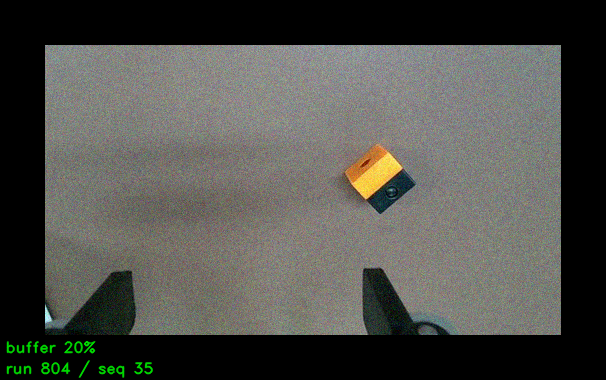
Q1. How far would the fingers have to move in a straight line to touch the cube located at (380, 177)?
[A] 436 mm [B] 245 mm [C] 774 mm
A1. A

